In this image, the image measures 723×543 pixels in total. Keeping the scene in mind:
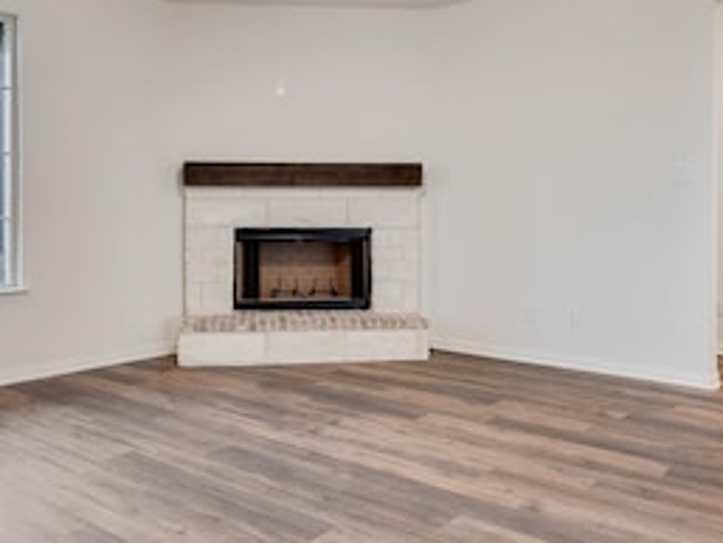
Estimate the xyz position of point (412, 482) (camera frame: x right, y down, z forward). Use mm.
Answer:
(195, 862, 3030)

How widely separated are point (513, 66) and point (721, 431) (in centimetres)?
288

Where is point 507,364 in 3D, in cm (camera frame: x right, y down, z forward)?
(104, 65, 529)

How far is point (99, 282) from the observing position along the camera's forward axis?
197 inches

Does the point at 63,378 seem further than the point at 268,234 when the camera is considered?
No

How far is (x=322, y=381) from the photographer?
467cm

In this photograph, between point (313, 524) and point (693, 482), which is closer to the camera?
point (313, 524)

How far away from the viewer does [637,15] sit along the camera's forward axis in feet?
15.5

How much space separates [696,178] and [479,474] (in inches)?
105

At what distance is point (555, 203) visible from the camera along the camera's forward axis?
521 cm

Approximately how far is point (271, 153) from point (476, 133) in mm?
1631

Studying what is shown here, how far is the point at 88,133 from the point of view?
4849 mm

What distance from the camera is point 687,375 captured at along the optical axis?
4729mm

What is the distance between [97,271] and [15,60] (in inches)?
61.4

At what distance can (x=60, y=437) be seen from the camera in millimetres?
3474

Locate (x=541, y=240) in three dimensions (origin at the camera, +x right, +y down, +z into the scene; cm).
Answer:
(131, -26, 529)

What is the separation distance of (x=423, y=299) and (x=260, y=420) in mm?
2277

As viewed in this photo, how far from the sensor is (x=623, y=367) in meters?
4.98

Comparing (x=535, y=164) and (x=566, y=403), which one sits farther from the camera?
(x=535, y=164)

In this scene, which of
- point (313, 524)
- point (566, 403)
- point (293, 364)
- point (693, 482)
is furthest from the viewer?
point (293, 364)

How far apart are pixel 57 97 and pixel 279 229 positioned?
1.90 meters

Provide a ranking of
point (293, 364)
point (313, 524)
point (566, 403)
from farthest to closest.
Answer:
point (293, 364), point (566, 403), point (313, 524)

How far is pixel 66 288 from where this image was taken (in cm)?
480
